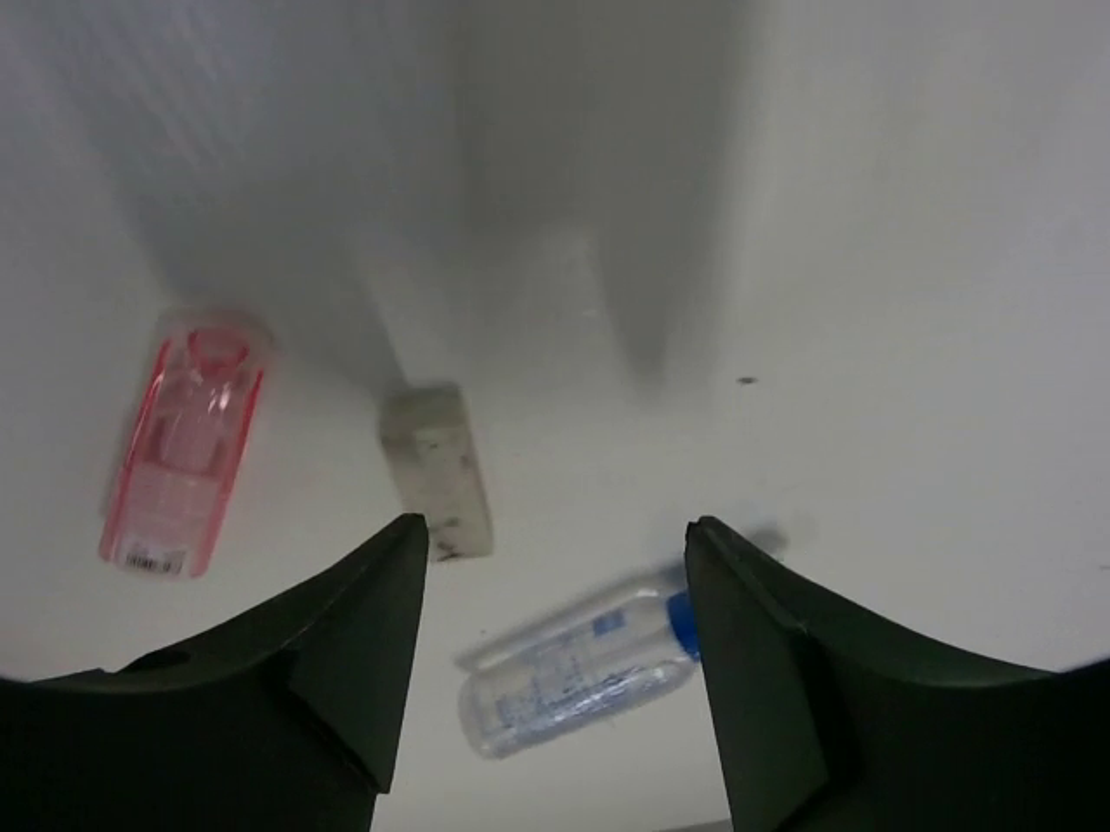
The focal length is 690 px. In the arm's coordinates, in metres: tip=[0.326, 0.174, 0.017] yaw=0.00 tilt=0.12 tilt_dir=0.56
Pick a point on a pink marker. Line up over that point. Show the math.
Pink marker: pixel (179, 448)
Going straight down, the gripper lands at: (541, 415)
Gap right in the picture ≈ -0.083 m
Gap up in the picture ≈ 0.007 m, ignoring height (the point only appears below the landing spot because of the viewpoint)
Picture right, in the arm's axes = (cos(yaw), sin(yaw)) = (cos(0.00), sin(0.00)) = (1.000, 0.000)
Picture up, in the arm's axes = (-sin(yaw), cos(yaw)) = (0.000, 1.000)
Move = gap right × picture right + gap up × picture up = -0.083 × (1.000, 0.000) + 0.007 × (0.000, 1.000) = (-0.083, 0.007) m
Target = tip + move = (0.326, 0.174) + (-0.083, 0.007) = (0.243, 0.181) m
Distance to move = √((-0.083)² + 0.007²) = 0.083 m
Lined up before moving (within 0.02 m)? 0.083 ≥ 0.02, so no
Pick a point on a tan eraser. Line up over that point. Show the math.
Tan eraser: pixel (437, 468)
Going straight down, the gripper lands at: (541, 415)
Gap right in the picture ≈ -0.026 m
Gap up in the picture ≈ -0.006 m
Picture right, in the arm's axes = (cos(yaw), sin(yaw)) = (cos(0.00), sin(0.00)) = (1.000, 0.000)
Picture up, in the arm's axes = (-sin(yaw), cos(yaw)) = (0.000, 1.000)
Move = gap right × picture right + gap up × picture up = -0.026 × (1.000, 0.000) + (-0.006) × (0.000, 1.000) = (-0.026, -0.006) m
Target = tip + move = (0.326, 0.174) + (-0.026, -0.006) = (0.300, 0.168) m
Distance to move = √((-0.026)² + (-0.006)²) = 0.027 m
Lined up before moving (within 0.02 m)? 0.027 ≥ 0.02, so no
